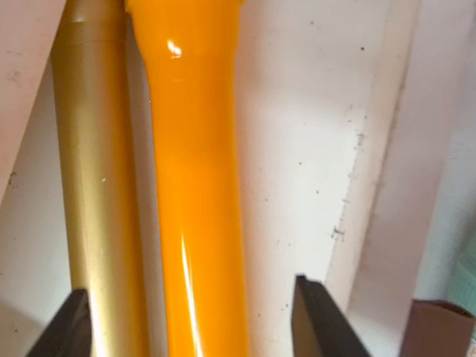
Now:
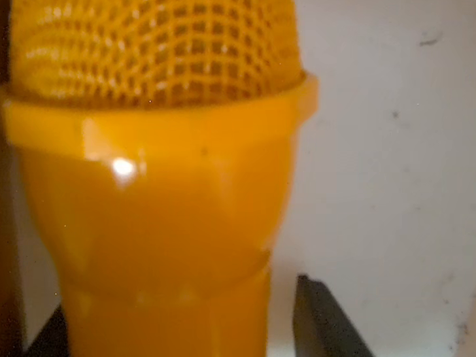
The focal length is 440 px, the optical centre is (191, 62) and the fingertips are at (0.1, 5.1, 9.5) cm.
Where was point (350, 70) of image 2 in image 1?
[286, 3]
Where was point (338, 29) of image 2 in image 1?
out of view
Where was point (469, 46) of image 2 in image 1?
out of view
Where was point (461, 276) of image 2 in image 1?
[356, 106]
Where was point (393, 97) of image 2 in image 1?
[309, 14]
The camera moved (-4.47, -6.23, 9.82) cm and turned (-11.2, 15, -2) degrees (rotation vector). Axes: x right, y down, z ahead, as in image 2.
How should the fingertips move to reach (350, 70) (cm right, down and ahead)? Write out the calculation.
In image 1: (286, 3)
Lens distortion: small
With the camera's turn undone = (286, 3) rotated by (11.2, -15, 2) degrees = (174, -85)
Shift in x = 174 − 350 = -176 px
Pixels from centre = 174 − 191 = -17 px
Depth = (focal length × move right − pixels from centre × move ahead) ÷ shift = (440 × (-4.47) − (-17) × 9.82) ÷ (-176) = (-1966.8 − (-166.94)) ÷ (-176) = -1799.86 ÷ (-176) = 10.2 cm
Right of the camera = (x − centre x) × depth ÷ focal length = (350 − 191) × 10.2 ÷ 440 = 3.7 cm
Down from the camera = (y − centre y) × depth ÷ focal length = (70 − 62) × 10.2 ÷ 440 = 0.2 cm
Offset = (right, down, depth) − fingertips = (3.7, 0.2, 10.2) − (0.1, 5.1, 9.5) = (3.6, -4.9, 0.7) cm
Between the fingers? no
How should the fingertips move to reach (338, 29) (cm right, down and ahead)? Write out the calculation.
In image 1: out of view, so can't triangulate
Depth ≈ 9.8 cm
Right of the camera = (x − centre x) × depth ÷ focal length = (338 − 191) × 9.8 ÷ 440 = 3.3 cm
Down from the camera = (y − centre y) × depth ÷ focal length = (29 − 62) × 9.8 ÷ 440 = -0.7 cm
Offset = (right, down, depth) − fingertips = (3.3, -0.7, 9.8) − (0.1, 5.1, 9.5) = (3.2, -5.8, 0.3) cm
Between the fingers? no
